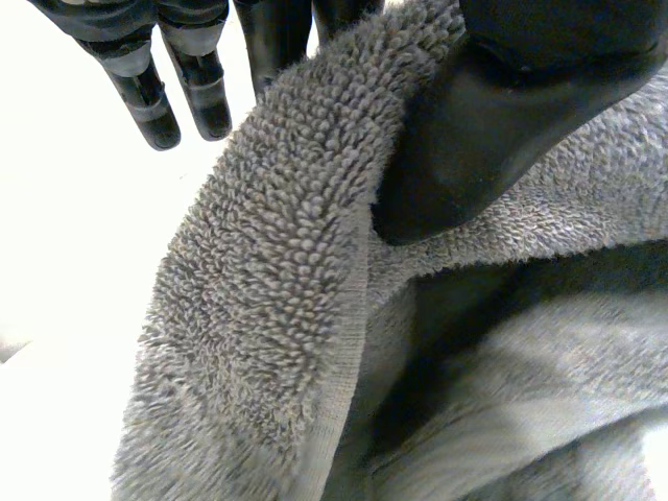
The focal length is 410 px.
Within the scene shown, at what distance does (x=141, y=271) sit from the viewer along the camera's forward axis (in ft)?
2.084

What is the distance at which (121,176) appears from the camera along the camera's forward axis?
594 mm

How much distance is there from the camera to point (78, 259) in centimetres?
60.0

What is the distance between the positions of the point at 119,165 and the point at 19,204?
0.139m

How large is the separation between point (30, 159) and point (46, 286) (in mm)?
182

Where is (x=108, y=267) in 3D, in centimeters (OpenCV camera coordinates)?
(-34.4, 2.1, 61.7)

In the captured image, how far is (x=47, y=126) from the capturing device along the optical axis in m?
0.548

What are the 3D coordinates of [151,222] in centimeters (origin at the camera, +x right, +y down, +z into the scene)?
(-28.0, -4.8, 62.5)

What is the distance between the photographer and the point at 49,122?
1.795 feet

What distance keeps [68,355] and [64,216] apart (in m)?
0.201

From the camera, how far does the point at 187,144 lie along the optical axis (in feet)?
2.020

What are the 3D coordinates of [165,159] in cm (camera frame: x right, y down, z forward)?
(-25.3, -14.2, 60.9)

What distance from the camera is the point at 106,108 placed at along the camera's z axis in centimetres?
56.7

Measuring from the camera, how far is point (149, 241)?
62.9 cm

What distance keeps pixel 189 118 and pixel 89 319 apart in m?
0.324

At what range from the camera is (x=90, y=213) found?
23.28 inches
